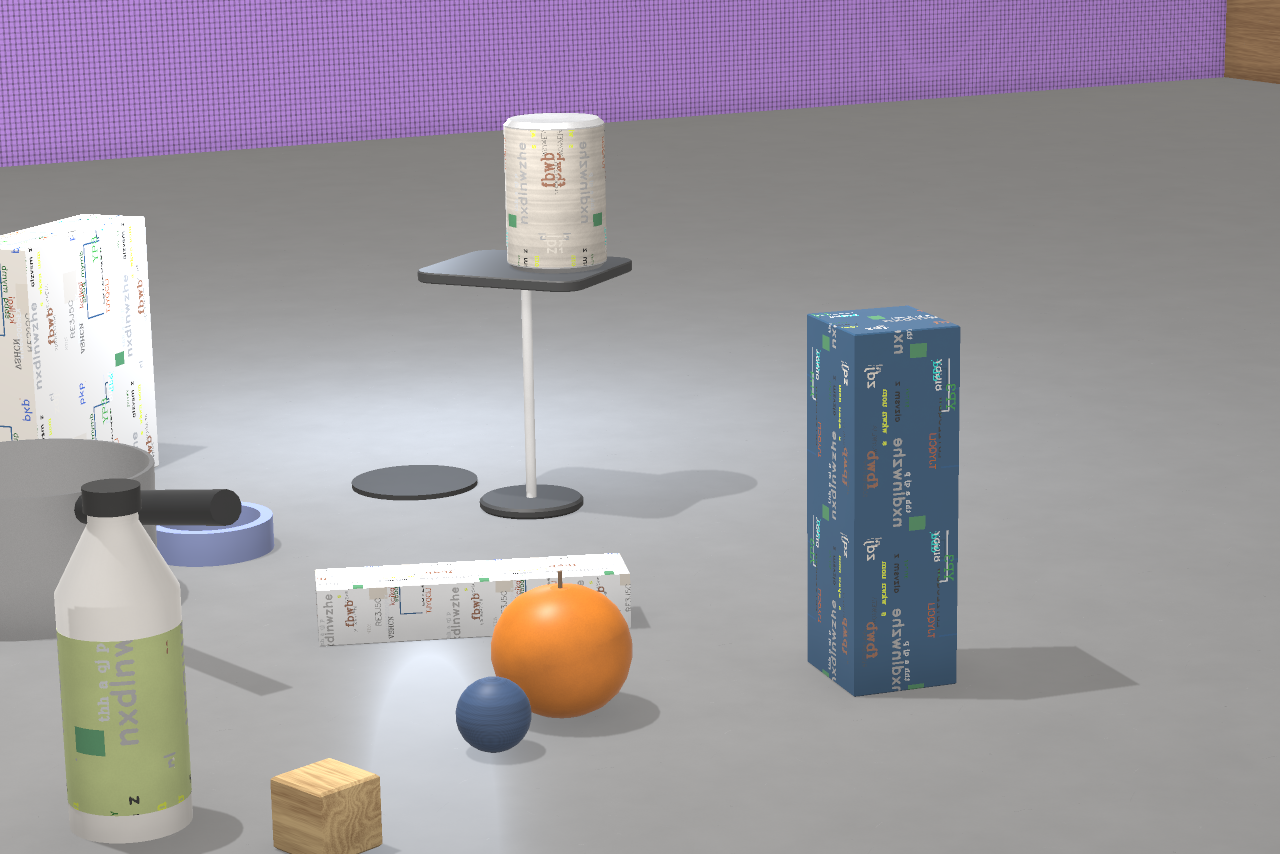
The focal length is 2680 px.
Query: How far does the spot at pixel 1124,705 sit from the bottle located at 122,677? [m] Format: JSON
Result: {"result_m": 0.59}
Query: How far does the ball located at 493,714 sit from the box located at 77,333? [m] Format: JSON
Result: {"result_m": 0.71}
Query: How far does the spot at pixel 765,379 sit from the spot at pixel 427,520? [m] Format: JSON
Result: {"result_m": 0.56}
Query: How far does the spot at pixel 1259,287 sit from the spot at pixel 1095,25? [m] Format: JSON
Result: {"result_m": 2.11}
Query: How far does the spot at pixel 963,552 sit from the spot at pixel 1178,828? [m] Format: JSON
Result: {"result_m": 0.53}
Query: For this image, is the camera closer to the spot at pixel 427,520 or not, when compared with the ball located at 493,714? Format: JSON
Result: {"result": false}
